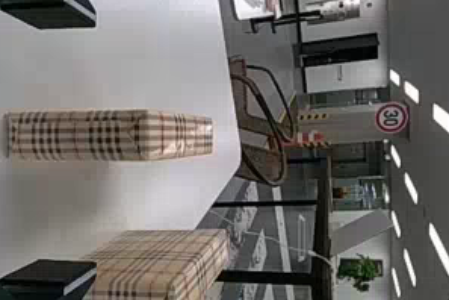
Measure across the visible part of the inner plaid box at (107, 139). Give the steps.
Physical span ≈ 3.2 cm
Edges: (107, 109), (107, 159)
Apparent span = 159 − 109 = 50 px
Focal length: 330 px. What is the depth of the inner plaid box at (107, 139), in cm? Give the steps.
Depth = focal length × physical span ÷ apparent span = 330 × 3.2 ÷ 50 = 21.1 cm
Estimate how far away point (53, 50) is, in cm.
26.6
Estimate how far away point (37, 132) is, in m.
0.210
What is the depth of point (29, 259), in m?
0.223
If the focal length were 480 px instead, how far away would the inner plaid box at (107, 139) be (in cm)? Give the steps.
Depth = focal length × physical span ÷ apparent span = 480 × 3.2 ÷ 50 = 30.7 cm
